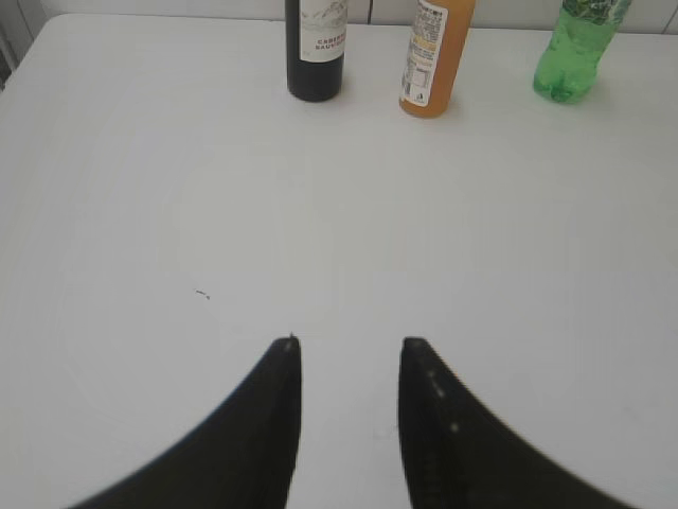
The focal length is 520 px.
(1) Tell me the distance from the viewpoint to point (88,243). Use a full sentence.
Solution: From the look of it, point (88,243) is 39.8 centimetres from the camera.
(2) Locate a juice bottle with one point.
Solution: (434,58)
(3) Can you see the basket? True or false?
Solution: False.
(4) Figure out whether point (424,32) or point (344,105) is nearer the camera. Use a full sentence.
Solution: Between point (344,105) and point (424,32), the lens is nearest to point (424,32).
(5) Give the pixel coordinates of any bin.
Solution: The camera can't see the bin from here.
